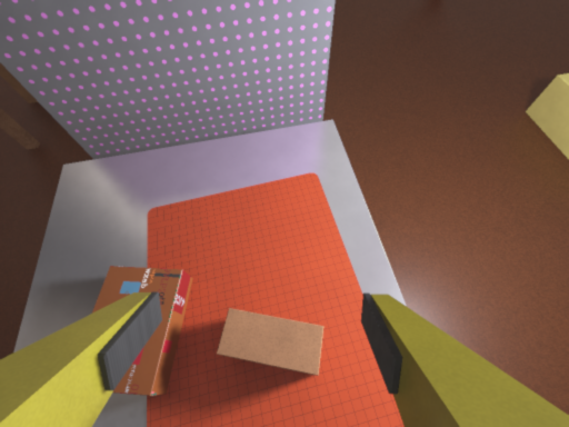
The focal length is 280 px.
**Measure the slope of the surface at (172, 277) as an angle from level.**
Around 0°

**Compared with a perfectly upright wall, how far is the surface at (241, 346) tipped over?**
Around 90°

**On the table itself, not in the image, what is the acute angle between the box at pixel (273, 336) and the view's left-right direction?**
Around 11°

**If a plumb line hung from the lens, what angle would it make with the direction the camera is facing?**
Around 30°

